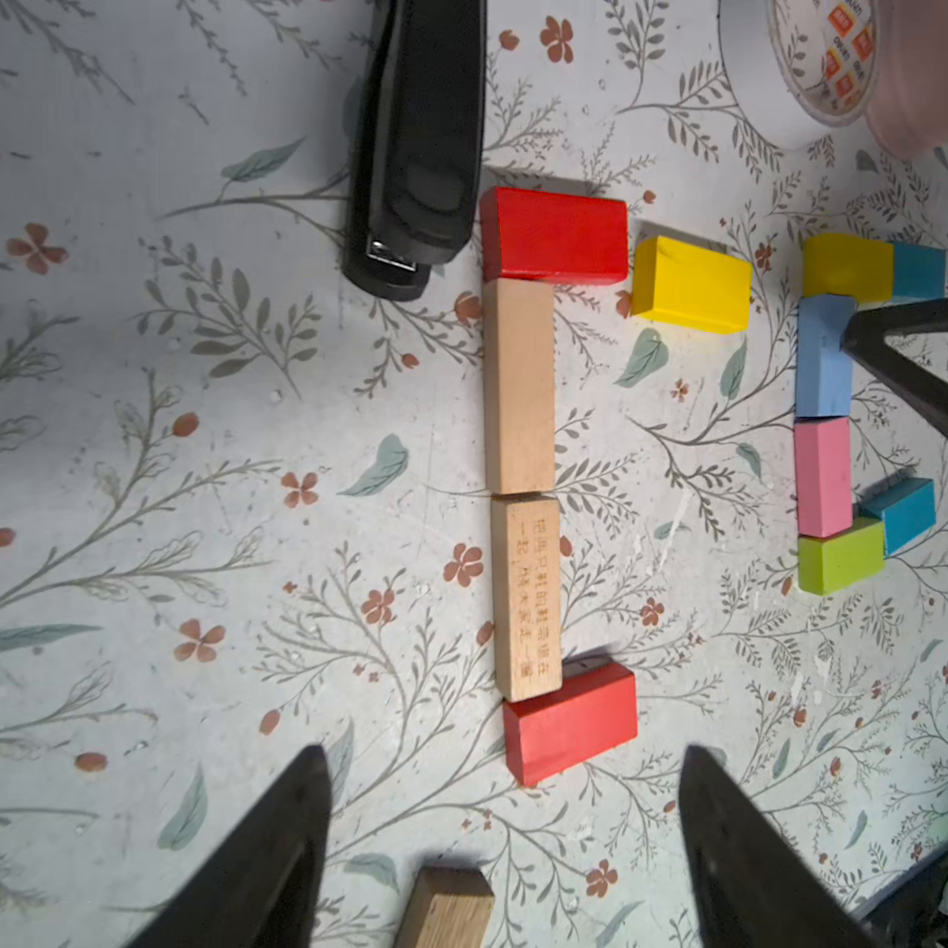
How far would the fingers have to move in a straight line to touch the red block @ (558, 238), in inches? Just the number.
Answer: 6.8
Teleop check: in the wrist view, should I jog up or down to line up with the black stapler @ (416, 163), and how far, in inches?
Answer: up: 3.7
Find: distance between gripper tips and the yellow wooden block @ (837, 561). (in inches) Just the number.
Answer: 11.0
What's the approach-axis offset to the black stapler @ (416, 163) from the fingertips, in inches? Just the number.
Answer: 4.1
